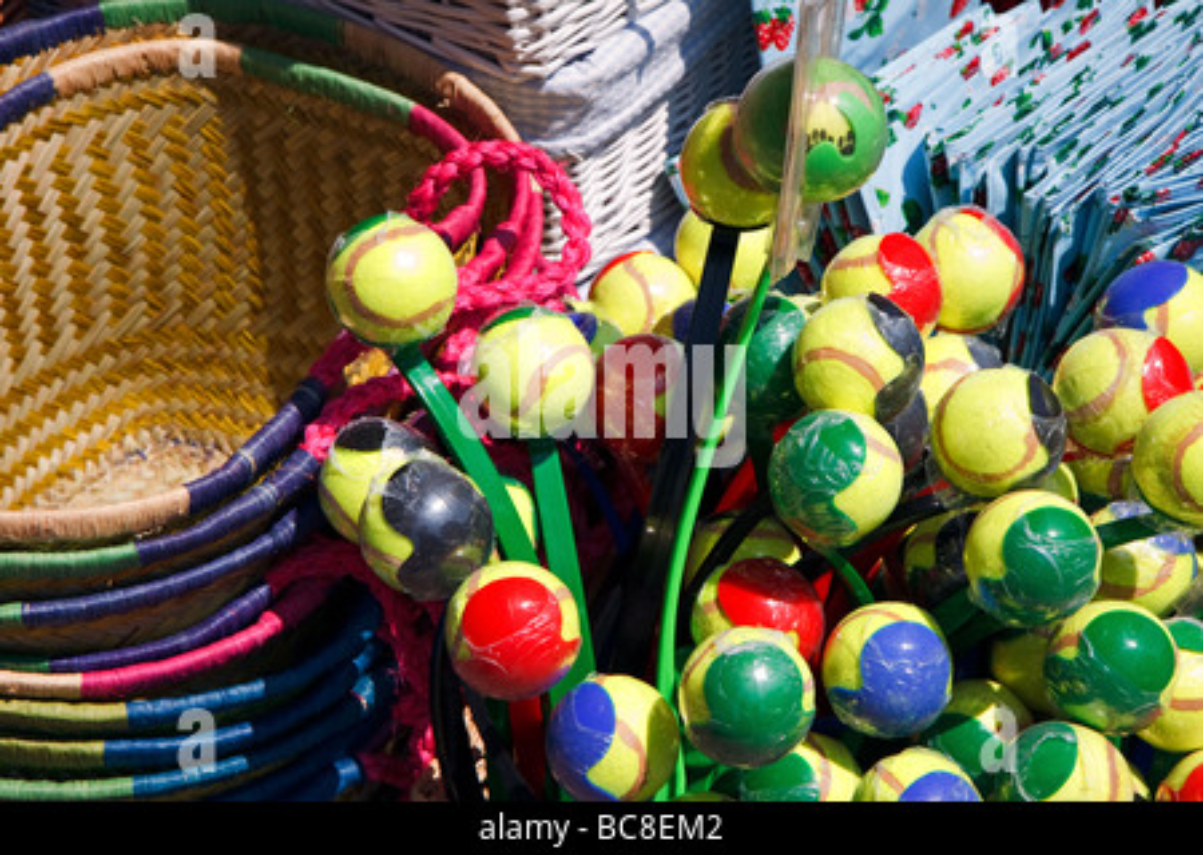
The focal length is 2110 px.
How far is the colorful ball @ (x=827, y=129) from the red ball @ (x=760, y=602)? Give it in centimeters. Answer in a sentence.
A straight line from the colorful ball @ (x=827, y=129) to the red ball @ (x=760, y=602) would be 23.0cm long.
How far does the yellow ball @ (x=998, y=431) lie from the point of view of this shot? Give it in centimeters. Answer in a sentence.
The photo places the yellow ball @ (x=998, y=431) at a depth of 97.2cm.
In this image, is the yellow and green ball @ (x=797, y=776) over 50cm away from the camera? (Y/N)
Y
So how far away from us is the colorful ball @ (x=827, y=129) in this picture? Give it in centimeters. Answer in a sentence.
In this image, the depth of the colorful ball @ (x=827, y=129) is roughly 94.2cm.
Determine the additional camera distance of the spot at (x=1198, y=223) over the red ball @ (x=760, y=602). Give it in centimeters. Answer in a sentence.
Subtracting the depth of the red ball @ (x=760, y=602) from that of the spot at (x=1198, y=223) gives 29.6cm.
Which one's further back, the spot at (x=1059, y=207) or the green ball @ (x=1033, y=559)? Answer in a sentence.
Looking at the spot at (x=1059, y=207) and the green ball @ (x=1033, y=559), the one further back is the spot at (x=1059, y=207).
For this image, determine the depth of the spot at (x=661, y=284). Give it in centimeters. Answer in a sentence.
The range from the camera to the spot at (x=661, y=284) is 116.3cm.
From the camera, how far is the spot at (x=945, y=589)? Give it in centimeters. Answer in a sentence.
From the lens, the spot at (x=945, y=589) is about 104.8cm away.
